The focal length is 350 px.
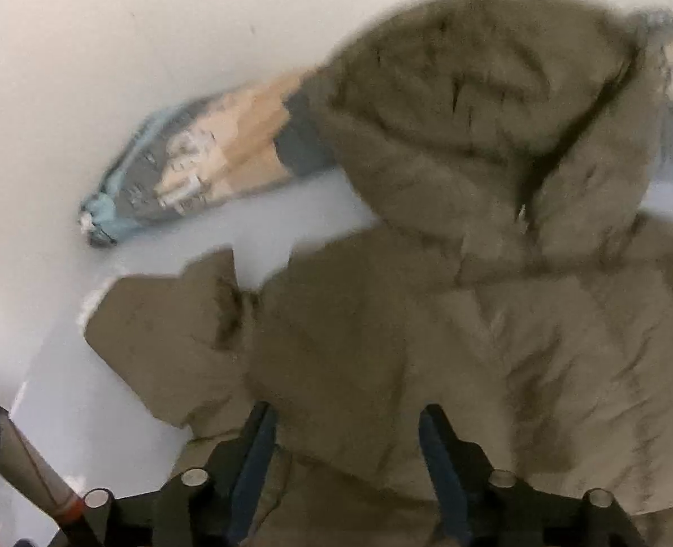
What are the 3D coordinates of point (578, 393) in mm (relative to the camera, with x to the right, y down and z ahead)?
(125, 58, 140)

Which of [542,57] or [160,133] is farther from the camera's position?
[160,133]

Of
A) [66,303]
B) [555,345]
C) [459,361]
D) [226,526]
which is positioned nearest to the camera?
[226,526]

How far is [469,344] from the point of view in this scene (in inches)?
7.99

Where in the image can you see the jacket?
[465, 354]

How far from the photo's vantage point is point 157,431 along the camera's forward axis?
296 mm

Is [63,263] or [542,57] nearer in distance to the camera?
[542,57]

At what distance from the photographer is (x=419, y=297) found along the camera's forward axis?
249 millimetres

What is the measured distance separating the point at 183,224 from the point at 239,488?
0.622 metres

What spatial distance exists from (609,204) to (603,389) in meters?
0.160

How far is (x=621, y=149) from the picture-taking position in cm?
19.1

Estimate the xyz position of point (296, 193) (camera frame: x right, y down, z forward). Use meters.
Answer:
(-0.059, -0.120, 0.507)

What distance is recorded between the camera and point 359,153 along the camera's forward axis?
11.25 inches

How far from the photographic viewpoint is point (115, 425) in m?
0.326

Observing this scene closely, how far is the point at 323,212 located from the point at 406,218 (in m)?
0.165

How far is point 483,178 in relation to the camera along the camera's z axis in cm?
29.3

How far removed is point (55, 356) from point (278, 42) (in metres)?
0.911

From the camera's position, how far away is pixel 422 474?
15.7 cm
